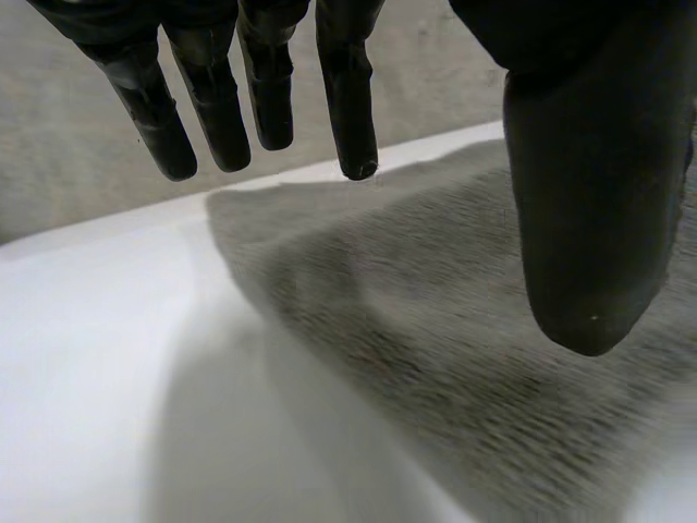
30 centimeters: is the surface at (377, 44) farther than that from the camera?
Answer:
yes
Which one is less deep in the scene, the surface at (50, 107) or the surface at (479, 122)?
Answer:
the surface at (50, 107)
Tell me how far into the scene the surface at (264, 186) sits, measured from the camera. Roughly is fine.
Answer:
59 centimeters
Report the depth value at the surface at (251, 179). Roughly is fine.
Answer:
64 centimeters
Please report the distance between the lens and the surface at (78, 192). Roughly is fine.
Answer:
59 centimeters
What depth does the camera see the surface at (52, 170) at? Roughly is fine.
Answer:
57 centimeters
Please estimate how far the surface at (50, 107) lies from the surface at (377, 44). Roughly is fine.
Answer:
45 centimeters
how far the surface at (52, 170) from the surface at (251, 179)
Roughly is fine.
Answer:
26 centimeters
